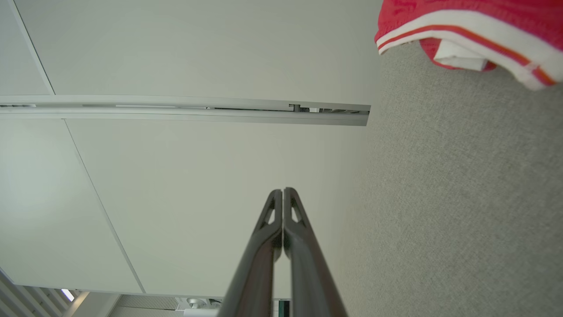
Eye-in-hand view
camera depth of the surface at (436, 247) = 18.8 centimetres.
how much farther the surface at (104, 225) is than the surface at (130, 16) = 33.1 centimetres.
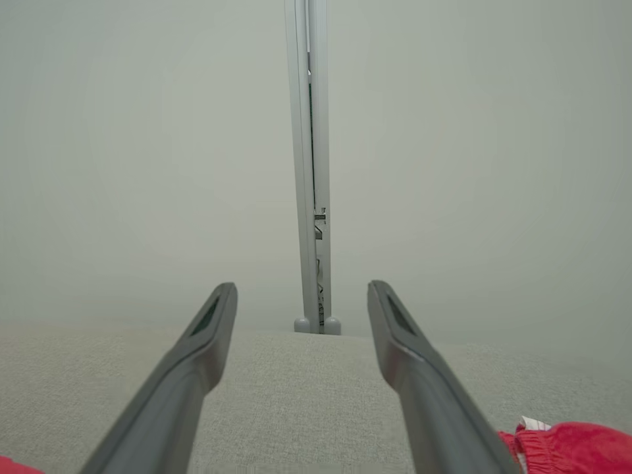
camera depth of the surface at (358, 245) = 70.4 centimetres.
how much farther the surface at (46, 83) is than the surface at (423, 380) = 58.7 centimetres.
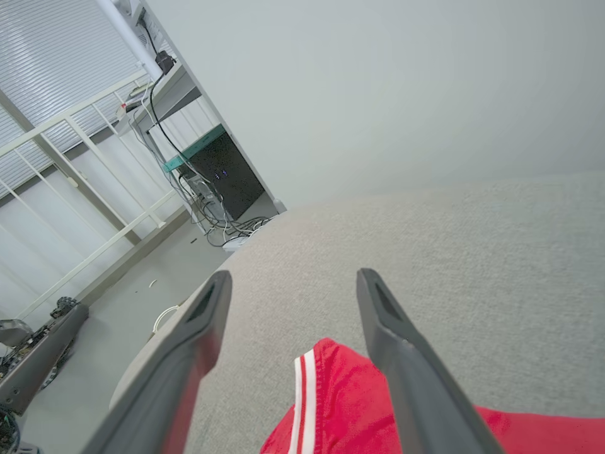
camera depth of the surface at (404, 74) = 59.1 centimetres.
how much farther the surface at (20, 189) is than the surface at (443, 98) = 128.7 centimetres.
